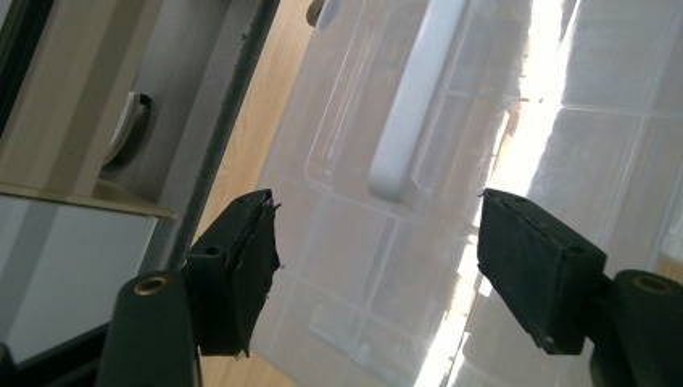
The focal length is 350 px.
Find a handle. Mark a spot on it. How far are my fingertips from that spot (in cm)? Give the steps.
Where the fingertips would meet: at (371, 215), depth ≈ 11.4 cm
Handle: at (406, 113), depth ≈ 11.2 cm
Ahead = object depth − fingertip depth = 11.2 − 11.4 = -0.2 cm
Right of the fingertips ≈ 1.1 cm
Down from the fingertips ≈ -3.3 cm
Straight-line distance = √(ahead² + right² + down²) = √((-0.2)² + 1.1² + (-3.3)²) = 3.5 cm
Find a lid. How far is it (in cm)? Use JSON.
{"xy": [501, 121], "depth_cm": 28.5}
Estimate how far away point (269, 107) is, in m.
0.47
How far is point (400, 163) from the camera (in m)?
0.11
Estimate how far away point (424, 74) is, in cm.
11.3
